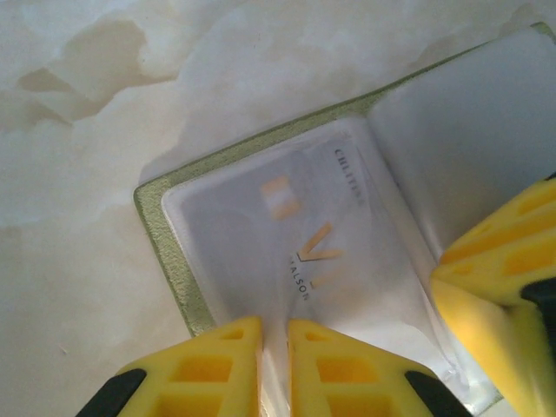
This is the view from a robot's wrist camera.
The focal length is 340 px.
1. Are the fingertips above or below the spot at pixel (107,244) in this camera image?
below
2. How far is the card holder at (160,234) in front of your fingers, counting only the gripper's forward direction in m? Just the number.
0.018
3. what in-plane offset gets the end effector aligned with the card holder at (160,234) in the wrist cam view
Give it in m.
left: 0.034 / up: 0.022
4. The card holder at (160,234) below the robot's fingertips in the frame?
no
